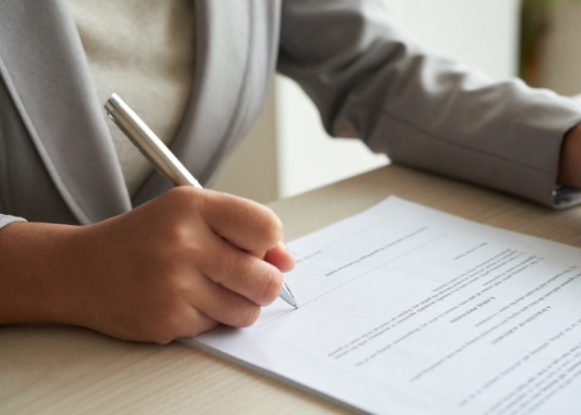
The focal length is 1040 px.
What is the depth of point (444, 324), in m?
0.46
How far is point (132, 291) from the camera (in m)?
0.46
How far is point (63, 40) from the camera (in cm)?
57.4
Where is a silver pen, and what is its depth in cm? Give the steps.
Pixel: (159, 155)
Endpoints: (108, 100), (297, 306)
Apparent span = sqrt((297 - 108)^2 + (306 - 100)^2) = 280 px
Real span ≈ 13.0 cm
Depth = focal length * real span / apparent span = 1040 * 13.0 / 280 = 48.3 cm
